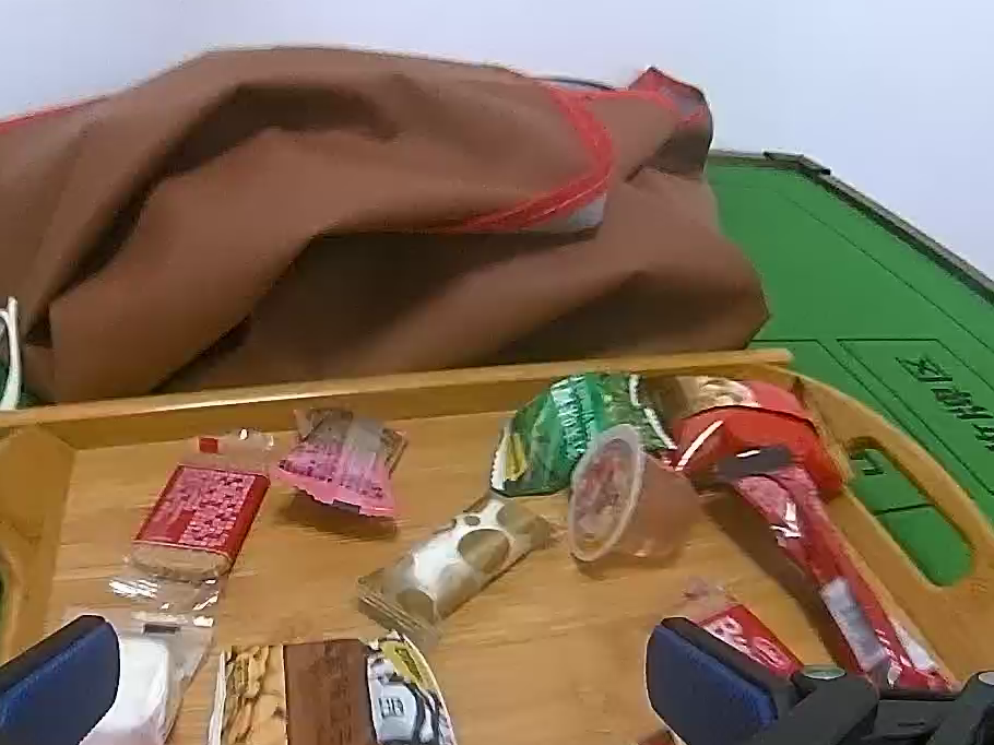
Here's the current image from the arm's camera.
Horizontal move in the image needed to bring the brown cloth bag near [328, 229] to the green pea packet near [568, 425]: right.
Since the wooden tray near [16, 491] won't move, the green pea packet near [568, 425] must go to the left in the image to meet it.
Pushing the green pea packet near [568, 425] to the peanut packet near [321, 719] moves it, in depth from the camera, closer
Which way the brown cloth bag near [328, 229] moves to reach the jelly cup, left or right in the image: right.
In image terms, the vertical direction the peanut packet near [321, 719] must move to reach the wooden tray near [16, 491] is up.
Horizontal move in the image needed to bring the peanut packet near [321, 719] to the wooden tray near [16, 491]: left.
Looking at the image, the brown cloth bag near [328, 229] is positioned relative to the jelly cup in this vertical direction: up.
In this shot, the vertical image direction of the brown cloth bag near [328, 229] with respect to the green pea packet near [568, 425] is up.
